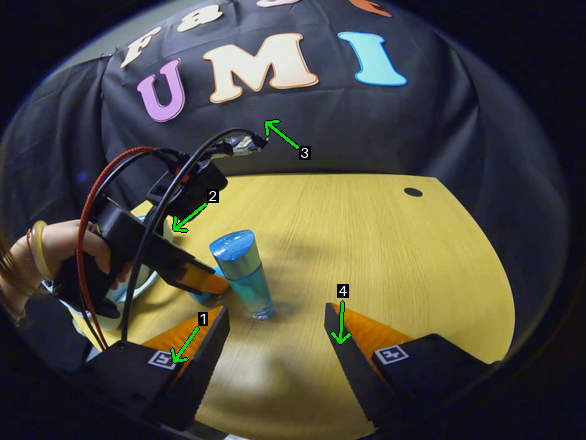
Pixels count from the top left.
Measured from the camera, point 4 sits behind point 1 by 4.9 cm.
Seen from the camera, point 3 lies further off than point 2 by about 12.3 cm.
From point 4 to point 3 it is 66.9 cm.
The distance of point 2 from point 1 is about 47.7 cm.
